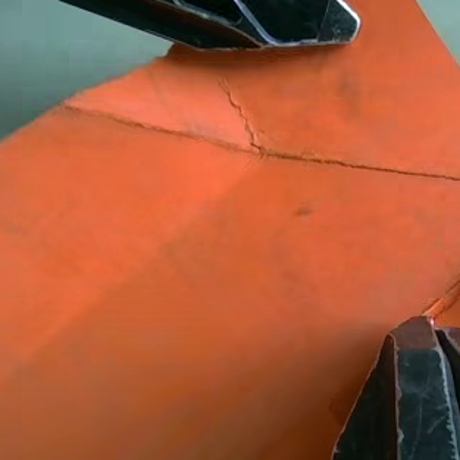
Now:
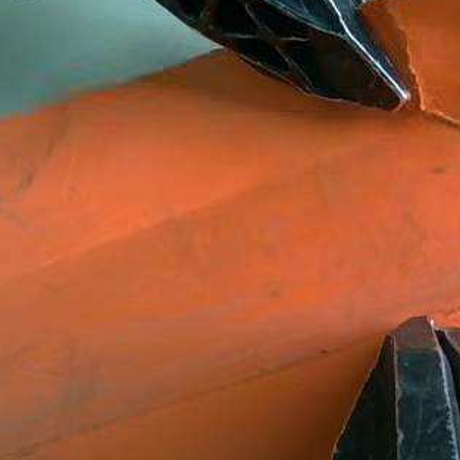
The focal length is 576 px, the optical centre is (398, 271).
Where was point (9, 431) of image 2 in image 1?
out of view
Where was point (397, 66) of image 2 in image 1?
moved
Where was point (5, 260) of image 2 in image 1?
out of view
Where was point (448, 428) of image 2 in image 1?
on the gripper
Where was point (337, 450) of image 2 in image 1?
on the gripper
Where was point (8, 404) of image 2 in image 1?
out of view
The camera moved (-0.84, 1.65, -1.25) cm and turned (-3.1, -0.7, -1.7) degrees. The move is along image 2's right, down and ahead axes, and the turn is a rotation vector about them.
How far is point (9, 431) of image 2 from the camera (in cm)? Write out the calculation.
Same point in image 1: out of view, so can't triangulate
Depth by eye ≈ 10.7 cm
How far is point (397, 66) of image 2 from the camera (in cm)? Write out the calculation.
Same point in image 1: it moved, so can't triangulate
Depth by eye ≈ 12.1 cm
